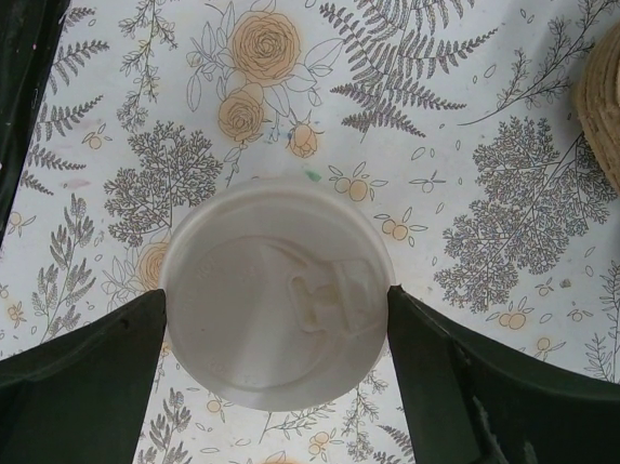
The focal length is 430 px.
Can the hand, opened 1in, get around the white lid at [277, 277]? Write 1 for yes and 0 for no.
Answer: 0
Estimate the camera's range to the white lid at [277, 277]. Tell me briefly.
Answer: Depth: 5.8in.
